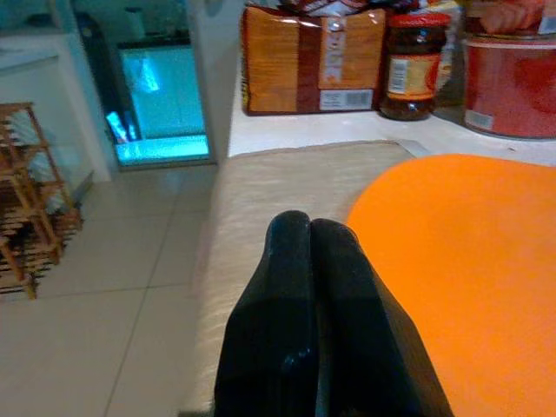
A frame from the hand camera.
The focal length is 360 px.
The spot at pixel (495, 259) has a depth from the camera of 17.9 cm.
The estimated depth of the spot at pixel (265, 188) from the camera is 26.8 cm.
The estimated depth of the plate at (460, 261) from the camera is 17.9 cm.
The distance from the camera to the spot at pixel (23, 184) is 127.8 cm.
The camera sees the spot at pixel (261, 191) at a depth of 26.4 cm.
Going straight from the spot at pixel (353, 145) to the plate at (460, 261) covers 18.2 cm.
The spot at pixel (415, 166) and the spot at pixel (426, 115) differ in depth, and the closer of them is the spot at pixel (415, 166).
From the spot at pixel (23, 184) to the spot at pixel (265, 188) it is 137.9 cm.
